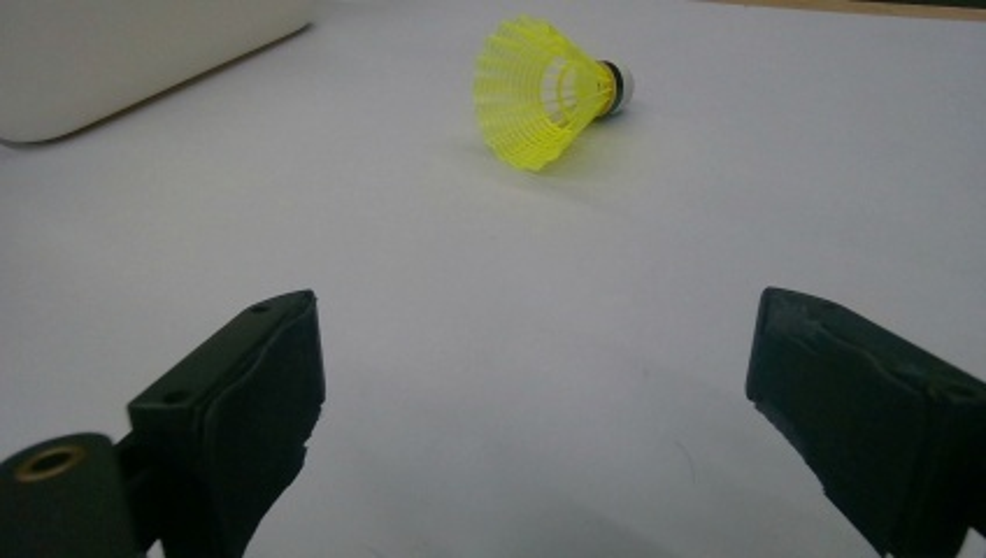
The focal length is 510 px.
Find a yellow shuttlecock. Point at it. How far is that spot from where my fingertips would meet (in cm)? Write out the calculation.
Where the fingertips would meet: at (532, 308), depth ≈ 11.2 cm
Yellow shuttlecock: at (545, 89), depth ≈ 25.7 cm
Ahead = object depth − fingertip depth = 25.7 − 11.2 = 14.5 cm
Right of the fingertips ≈ 1.8 cm
Down from the fingertips ≈ -10.3 cm
Straight-line distance = √(ahead² + right² + down²) = √(14.5² + 1.8² + (-10.3)²) = 17.9 cm
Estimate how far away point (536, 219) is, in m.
0.213
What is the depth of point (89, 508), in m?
0.049
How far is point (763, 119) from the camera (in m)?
0.258
